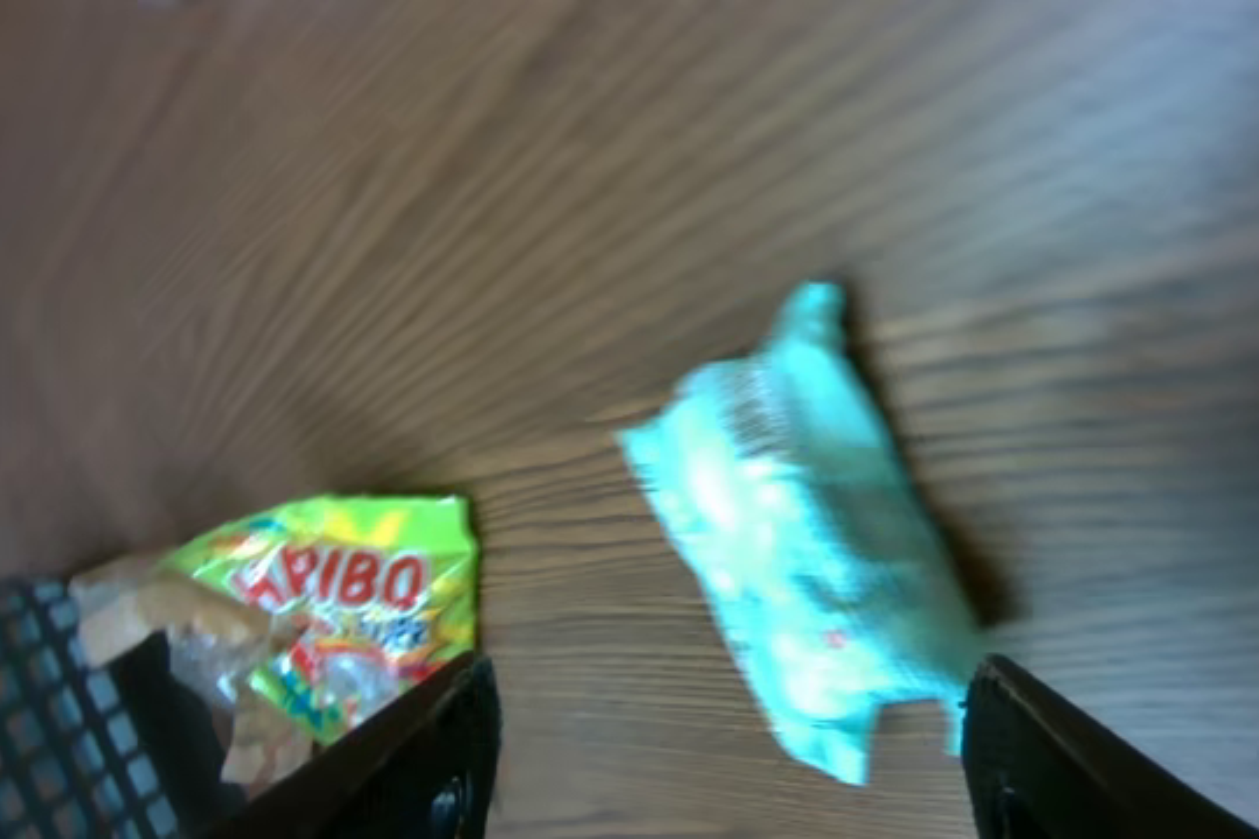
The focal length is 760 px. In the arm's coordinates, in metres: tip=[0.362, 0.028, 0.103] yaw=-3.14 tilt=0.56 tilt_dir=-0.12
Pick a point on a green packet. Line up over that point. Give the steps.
Green packet: at (353, 567)
Going straight down, the gripper lands at: (973, 420)
Offset right in the picture ≈ -0.240 m
Offset up in the picture ≈ -0.108 m
Picture right, in the arm's axes = (cos(yaw), sin(yaw)) = (cos(-3.14), sin(-3.14)) = (-1.000, -0.002)
Picture up, in the arm's axes = (-sin(yaw), cos(yaw)) = (0.002, -1.000)
Move = offset right × picture right + offset up × picture up = -0.240 × (-1.000, -0.002) + (-0.108) × (0.002, -1.000) = (0.240, 0.108) m
New position = tip + move = (0.362, 0.028) + (0.240, 0.108) = (0.602, 0.136) m
Distance to move = √(0.240² + 0.108²) = 0.263 m
Lined up before the move (within 0.02 m)? 0.263 ≥ 0.02, so no
